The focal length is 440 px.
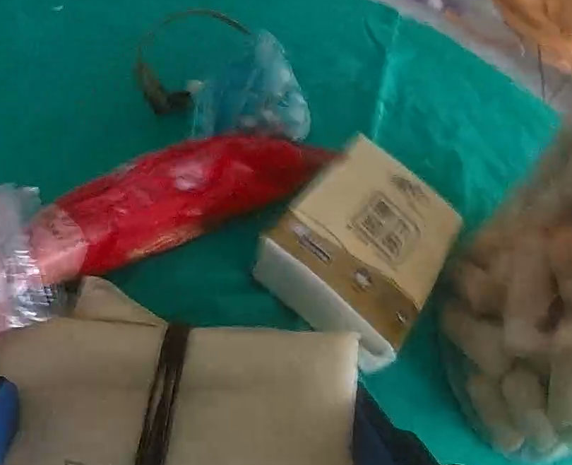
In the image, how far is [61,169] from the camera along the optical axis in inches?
5.94

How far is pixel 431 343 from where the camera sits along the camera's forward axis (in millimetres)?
156

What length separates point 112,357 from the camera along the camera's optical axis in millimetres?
91

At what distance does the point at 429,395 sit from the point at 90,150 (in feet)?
0.522

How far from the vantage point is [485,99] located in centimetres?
28.4

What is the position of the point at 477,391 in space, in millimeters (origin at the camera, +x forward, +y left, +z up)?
(138, -71, -53)

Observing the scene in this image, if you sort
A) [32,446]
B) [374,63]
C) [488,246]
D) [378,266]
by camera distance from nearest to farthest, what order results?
[32,446], [378,266], [488,246], [374,63]

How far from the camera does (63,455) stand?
7.7cm

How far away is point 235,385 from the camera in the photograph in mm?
93

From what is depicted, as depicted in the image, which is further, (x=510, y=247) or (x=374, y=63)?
(x=374, y=63)

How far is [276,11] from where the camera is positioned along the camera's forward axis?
26.7 cm

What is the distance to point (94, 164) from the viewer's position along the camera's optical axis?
0.156 metres

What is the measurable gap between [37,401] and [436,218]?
14.2cm

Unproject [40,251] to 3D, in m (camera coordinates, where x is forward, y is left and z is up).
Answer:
(0.096, 0.060, -0.004)

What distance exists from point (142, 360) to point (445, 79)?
274 millimetres

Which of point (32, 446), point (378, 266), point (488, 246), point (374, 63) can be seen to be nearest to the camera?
point (32, 446)

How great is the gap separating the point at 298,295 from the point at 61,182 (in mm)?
97

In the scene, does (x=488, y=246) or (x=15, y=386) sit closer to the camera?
(x=15, y=386)

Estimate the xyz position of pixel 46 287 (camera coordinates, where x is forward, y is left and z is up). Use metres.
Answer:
(0.097, 0.060, -0.013)

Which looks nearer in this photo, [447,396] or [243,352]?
[243,352]

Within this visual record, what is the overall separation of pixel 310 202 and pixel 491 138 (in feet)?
0.579

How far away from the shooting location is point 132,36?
0.213 m

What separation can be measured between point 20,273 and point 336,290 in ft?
0.271
